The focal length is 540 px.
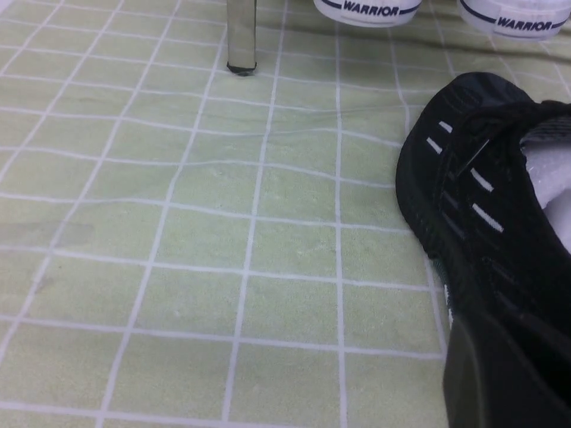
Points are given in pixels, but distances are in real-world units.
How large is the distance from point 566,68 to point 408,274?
14.10 inches

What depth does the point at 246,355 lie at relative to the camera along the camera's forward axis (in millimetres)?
252

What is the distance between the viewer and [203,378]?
24.2 centimetres

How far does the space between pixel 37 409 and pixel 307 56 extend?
1.220 feet

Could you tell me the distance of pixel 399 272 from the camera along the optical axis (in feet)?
0.985

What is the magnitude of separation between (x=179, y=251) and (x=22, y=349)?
9.1 centimetres

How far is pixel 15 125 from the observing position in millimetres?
374

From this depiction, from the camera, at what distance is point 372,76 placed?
476 mm

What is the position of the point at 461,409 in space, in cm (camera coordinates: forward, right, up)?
(10.5, 3.5, -3.8)

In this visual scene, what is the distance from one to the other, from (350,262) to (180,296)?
9.6 centimetres

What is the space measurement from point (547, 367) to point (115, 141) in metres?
0.331

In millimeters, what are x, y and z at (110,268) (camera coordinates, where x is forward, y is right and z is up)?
(285, -93, -29)

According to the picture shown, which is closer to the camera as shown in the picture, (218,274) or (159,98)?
(218,274)

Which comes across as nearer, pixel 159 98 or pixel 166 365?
pixel 166 365

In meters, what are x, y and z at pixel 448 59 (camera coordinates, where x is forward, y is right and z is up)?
(0.517, 0.156, 0.148)

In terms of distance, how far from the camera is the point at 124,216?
316mm

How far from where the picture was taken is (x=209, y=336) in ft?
0.849

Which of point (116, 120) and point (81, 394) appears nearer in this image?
point (81, 394)

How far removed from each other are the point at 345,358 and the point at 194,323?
0.248ft

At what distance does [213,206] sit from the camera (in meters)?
0.329

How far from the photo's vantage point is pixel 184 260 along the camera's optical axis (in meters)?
0.294
